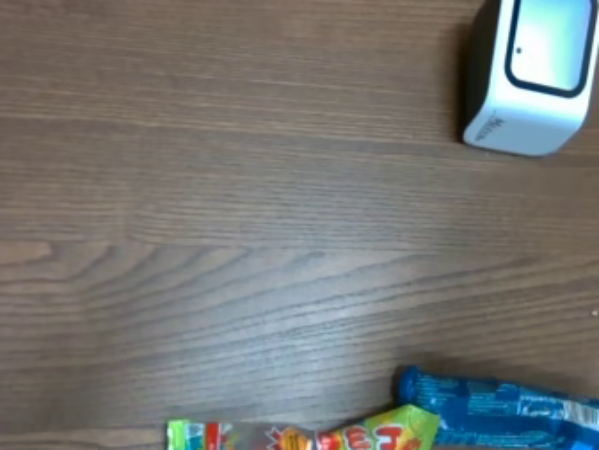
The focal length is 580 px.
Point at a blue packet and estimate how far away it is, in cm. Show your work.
Location: (498, 413)
Edges: (500, 447), (511, 383)
Apparent size = √((511 − 500)² + (447 − 383)²) = 65 px
Physical size ≈ 4.7 cm
Depth = focal length × physical size ÷ apparent size = 580 × 4.7 ÷ 65 = 41.9 cm
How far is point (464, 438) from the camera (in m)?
0.417
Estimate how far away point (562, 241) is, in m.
0.502
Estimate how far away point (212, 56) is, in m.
0.443
